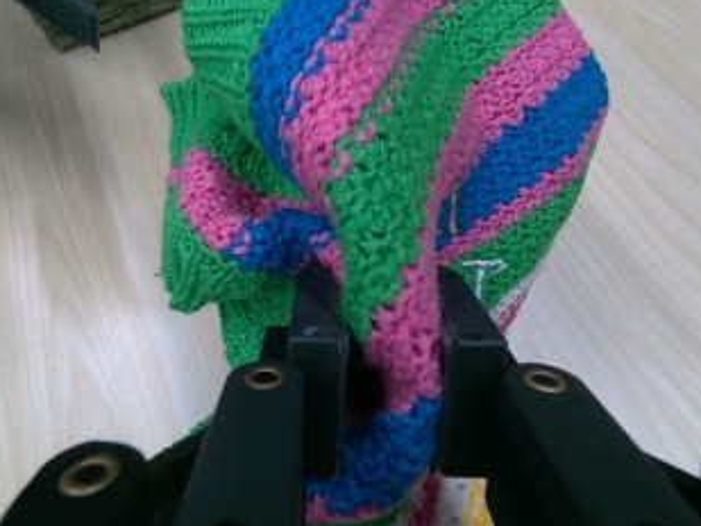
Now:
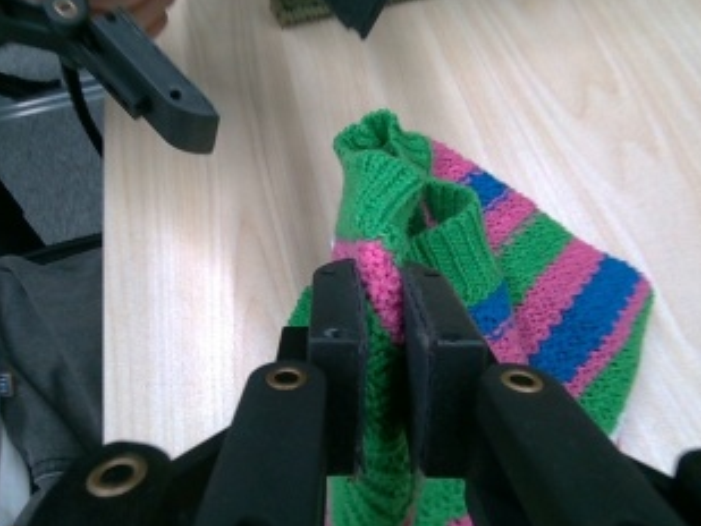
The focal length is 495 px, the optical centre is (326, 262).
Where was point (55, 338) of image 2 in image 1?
out of view
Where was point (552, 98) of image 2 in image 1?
hidden
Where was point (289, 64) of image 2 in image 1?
[72, 83]
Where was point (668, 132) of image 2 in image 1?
hidden
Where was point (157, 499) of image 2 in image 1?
on the gripper
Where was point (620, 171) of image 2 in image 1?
hidden
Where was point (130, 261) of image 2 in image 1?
out of view
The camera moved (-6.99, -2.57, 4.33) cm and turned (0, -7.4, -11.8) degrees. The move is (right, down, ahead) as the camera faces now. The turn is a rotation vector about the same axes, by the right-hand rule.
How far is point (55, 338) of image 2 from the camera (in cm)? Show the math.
In image 1: out of view, so can't triangulate
Depth by eye: about 31.6 cm
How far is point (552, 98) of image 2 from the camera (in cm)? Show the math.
In image 1: hidden, so can't triangulate
Depth by eye: about 24.2 cm
